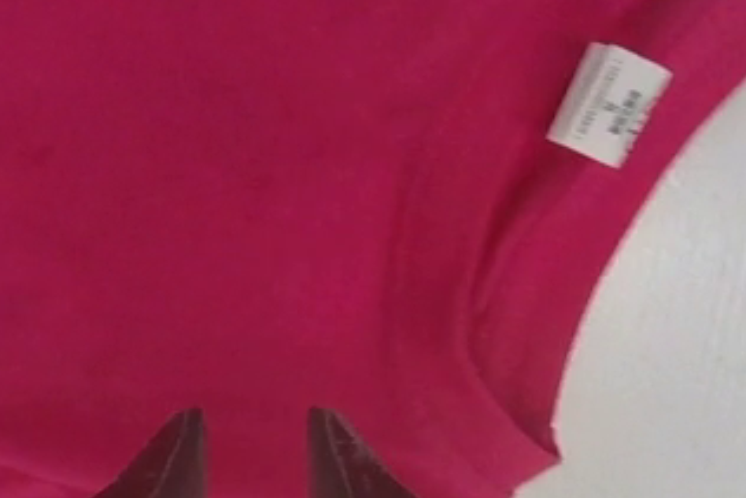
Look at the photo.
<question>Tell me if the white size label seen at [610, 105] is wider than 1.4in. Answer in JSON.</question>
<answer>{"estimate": false}</answer>
